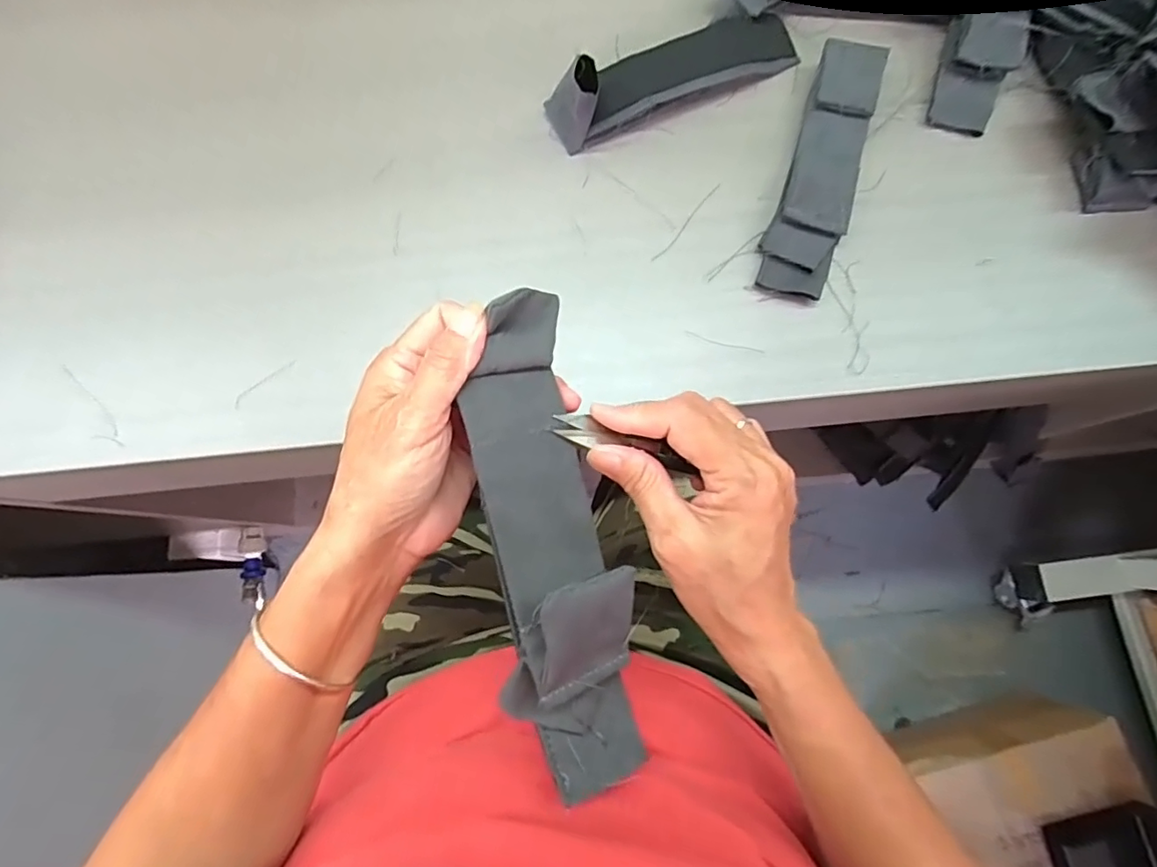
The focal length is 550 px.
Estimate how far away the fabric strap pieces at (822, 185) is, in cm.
38.9
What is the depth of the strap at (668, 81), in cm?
40.3
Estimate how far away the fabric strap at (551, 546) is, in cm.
23.8
